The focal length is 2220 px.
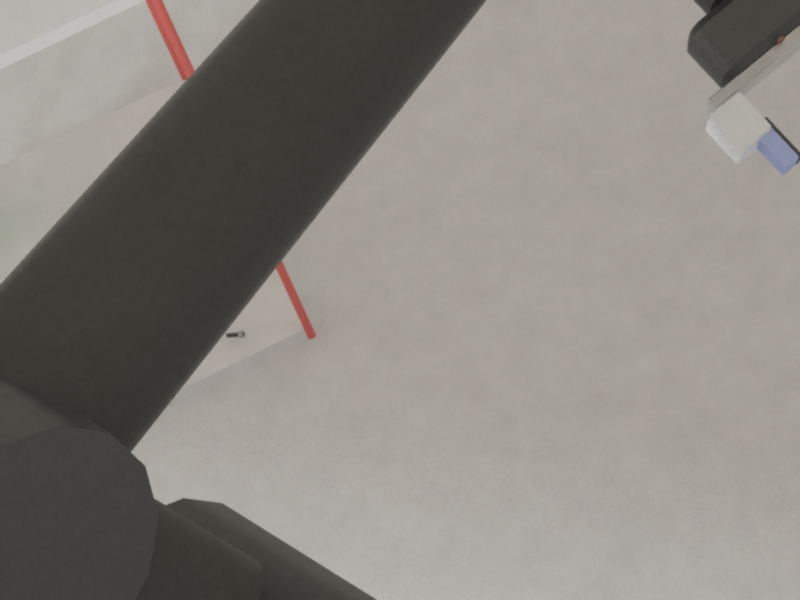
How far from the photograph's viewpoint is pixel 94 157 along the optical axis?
2.716m

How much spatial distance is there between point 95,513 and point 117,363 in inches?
2.51

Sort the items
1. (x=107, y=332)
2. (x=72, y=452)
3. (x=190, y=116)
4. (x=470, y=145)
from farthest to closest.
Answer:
(x=470, y=145) → (x=190, y=116) → (x=107, y=332) → (x=72, y=452)

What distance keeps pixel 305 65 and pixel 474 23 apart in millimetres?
2337

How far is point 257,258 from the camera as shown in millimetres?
836

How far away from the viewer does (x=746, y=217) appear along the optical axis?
2706 mm

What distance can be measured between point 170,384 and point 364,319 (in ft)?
6.522

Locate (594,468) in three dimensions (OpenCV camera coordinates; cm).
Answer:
(21.8, 18.8, 247.8)

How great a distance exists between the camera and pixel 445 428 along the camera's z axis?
259.8cm

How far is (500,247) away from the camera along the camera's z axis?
2806 millimetres

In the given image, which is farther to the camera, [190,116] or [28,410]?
[190,116]

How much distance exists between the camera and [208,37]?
3.376 meters

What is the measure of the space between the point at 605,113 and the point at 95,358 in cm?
222.4

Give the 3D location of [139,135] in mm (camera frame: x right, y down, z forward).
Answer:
(-101, -64, 857)

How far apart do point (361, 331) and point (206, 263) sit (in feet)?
6.434

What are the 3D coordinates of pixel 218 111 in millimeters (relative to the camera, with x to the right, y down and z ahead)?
(-69, -72, 848)

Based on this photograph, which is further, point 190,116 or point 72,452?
point 190,116

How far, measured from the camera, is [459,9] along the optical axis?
95.3cm

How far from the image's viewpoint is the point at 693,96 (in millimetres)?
2910

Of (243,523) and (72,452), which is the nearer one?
(72,452)

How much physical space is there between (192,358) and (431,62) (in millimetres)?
202

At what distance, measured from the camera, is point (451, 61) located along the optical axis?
3135 millimetres

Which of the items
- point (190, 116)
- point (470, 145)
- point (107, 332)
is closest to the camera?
point (107, 332)
